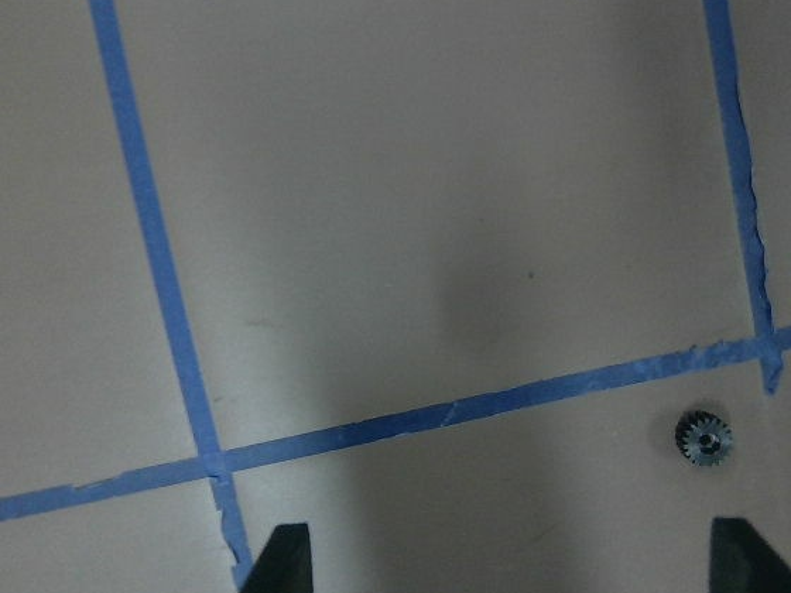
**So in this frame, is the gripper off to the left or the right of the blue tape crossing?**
left

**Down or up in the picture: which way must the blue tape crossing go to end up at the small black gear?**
down

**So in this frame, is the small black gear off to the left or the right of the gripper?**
right

